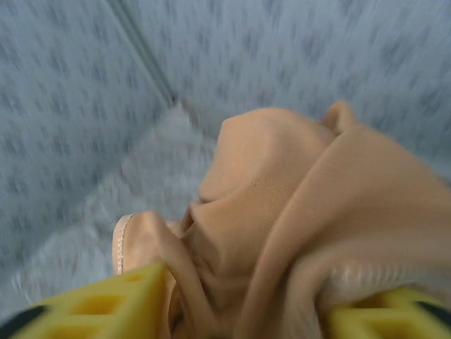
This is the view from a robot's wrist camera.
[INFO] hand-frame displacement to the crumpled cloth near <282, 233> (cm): right 1.5 / up 2.2 / back 0.6
